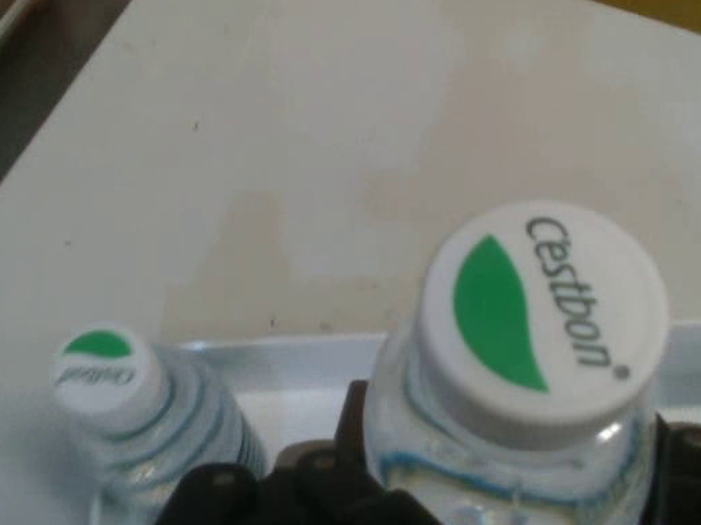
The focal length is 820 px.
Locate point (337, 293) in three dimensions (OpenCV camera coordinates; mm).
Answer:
(-8, 18, 478)

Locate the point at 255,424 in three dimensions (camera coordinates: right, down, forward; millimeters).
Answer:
(-51, 88, 445)

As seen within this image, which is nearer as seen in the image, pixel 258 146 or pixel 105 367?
pixel 105 367

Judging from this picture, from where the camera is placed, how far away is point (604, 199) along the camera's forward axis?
1.631 ft

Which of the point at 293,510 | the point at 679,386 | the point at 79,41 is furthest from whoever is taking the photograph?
the point at 79,41

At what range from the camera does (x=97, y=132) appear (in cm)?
53.2

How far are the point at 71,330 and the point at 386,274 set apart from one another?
0.18m

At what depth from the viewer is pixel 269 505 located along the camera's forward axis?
5.02 inches

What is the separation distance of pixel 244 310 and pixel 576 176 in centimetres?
21.5

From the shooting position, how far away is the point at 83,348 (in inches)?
10.47

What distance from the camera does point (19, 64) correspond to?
0.63 m

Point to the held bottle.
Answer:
(518,400)

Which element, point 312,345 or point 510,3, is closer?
point 312,345

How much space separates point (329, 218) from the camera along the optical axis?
19.64 inches

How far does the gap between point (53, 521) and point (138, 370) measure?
0.699 ft

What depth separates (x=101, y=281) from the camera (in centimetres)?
48.7

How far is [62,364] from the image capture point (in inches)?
10.37

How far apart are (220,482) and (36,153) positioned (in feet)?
1.48
